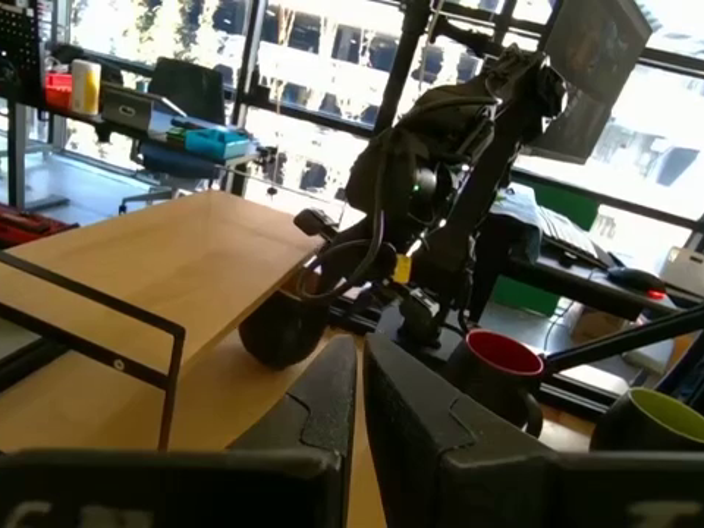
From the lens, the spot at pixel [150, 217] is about 51 cm away.
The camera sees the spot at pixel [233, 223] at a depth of 57 cm.
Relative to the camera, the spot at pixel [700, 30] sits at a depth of 290 cm.
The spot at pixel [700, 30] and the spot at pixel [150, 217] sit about 350 cm from each other.
